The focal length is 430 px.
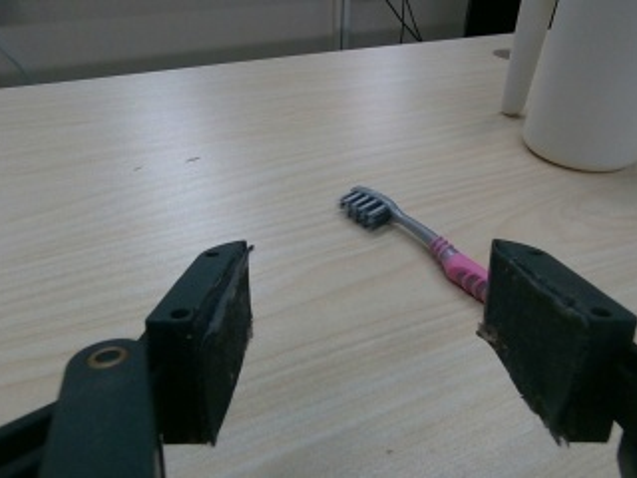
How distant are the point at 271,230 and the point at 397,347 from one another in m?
0.089

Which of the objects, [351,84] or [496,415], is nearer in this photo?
[496,415]

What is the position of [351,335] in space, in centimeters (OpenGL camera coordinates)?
(1.2, -3.6, -16.2)

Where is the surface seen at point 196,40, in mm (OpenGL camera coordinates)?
(-433, 703, -1544)

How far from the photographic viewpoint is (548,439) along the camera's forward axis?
5.08 inches

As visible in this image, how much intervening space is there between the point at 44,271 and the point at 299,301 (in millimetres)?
115

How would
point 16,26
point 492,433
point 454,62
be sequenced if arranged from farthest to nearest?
point 16,26
point 454,62
point 492,433

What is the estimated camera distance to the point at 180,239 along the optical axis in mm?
210

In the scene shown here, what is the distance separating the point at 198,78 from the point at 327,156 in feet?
0.646

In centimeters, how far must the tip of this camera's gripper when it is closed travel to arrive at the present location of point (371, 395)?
5.3

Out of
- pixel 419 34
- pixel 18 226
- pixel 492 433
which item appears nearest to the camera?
pixel 492 433

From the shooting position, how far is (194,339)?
2.70 inches

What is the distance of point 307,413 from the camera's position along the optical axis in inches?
5.44

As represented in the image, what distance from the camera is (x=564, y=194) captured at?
0.782 feet

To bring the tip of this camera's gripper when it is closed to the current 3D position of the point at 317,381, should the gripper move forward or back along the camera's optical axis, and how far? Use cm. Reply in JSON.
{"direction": "forward", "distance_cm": 3.4}

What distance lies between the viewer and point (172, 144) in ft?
0.956

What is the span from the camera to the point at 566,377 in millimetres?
70

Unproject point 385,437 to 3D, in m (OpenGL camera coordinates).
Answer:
(0.020, -0.061, -0.131)

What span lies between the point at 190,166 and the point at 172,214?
5.2cm

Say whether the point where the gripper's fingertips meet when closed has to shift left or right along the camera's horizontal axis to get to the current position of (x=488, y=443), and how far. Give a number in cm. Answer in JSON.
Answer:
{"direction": "right", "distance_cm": 3.8}

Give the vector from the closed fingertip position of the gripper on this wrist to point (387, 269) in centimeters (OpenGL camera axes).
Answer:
(1.7, -0.6, -7.7)

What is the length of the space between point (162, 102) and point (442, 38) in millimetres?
1756

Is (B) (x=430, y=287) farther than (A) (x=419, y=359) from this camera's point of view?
Yes

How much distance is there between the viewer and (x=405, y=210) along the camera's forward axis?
0.228m

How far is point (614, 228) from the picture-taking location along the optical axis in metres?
0.212

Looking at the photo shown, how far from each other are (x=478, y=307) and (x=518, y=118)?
0.213 metres

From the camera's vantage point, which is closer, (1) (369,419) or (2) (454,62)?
(1) (369,419)
